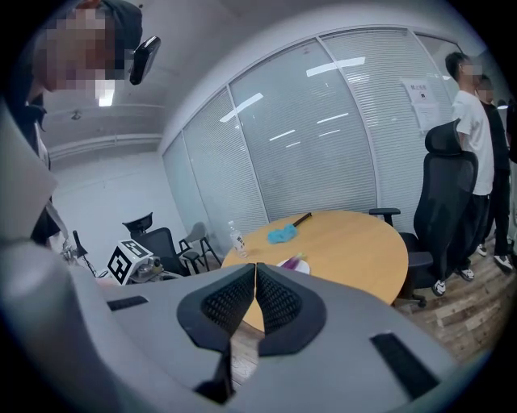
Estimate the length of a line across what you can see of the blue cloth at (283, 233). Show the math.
Actual size ≈ 19.8 cm
Opposite edges: (268, 241), (295, 229)
Apparent size = √((295 − 268)² + (241 − 229)²) = 30 px
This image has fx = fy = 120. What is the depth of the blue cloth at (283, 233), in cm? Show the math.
Depth = focal length × actual size ÷ apparent size = 120 × 19.8 ÷ 30 = 79.2 cm
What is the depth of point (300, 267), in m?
0.473
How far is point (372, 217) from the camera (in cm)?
62.5
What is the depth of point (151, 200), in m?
2.105
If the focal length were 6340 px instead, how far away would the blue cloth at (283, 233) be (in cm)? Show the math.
Depth = focal length × actual size ÷ apparent size = 6340 × 19.8 ÷ 30 = 4184.4 cm
